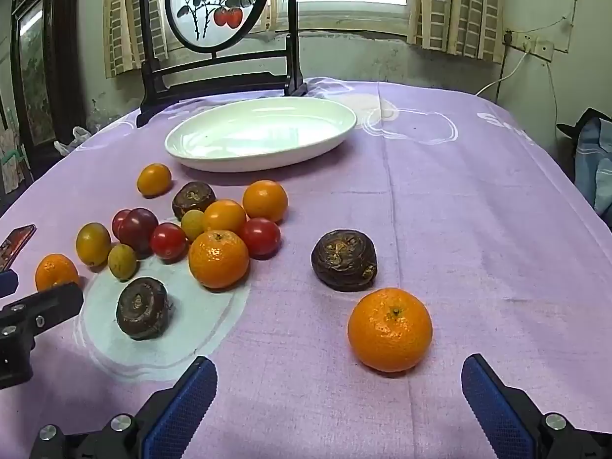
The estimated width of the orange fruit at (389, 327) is 44 mm.
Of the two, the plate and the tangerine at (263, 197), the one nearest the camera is the tangerine.
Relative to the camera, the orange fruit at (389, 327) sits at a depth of 146 mm.
